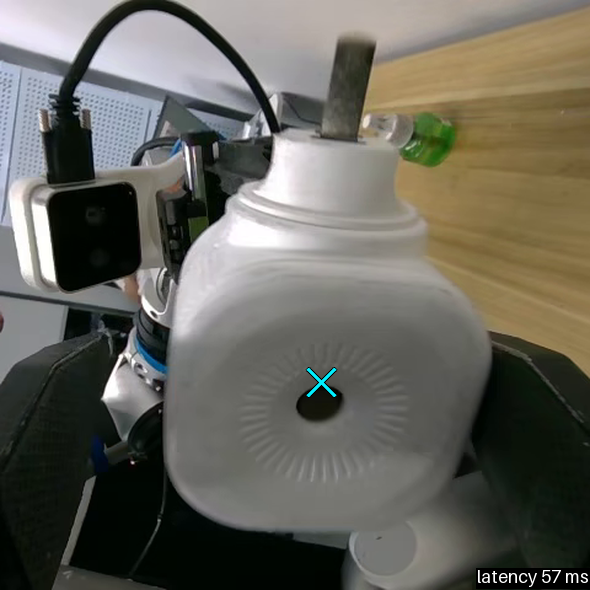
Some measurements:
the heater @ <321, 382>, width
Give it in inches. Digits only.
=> 2.2
